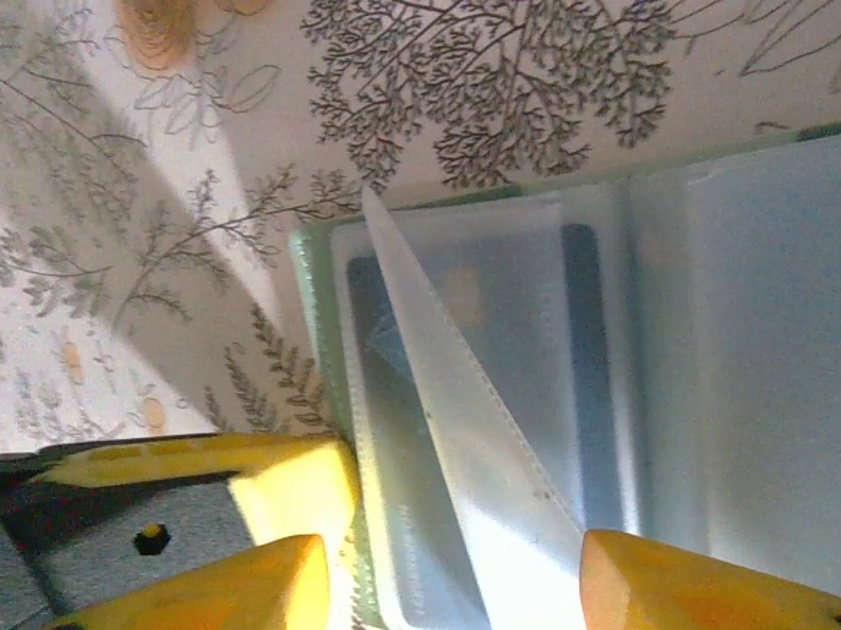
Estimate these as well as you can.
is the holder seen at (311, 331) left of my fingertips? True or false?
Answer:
true
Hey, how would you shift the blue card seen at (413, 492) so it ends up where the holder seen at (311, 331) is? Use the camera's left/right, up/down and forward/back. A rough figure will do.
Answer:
0.03 m to the left, 0.04 m up, 0.02 m forward
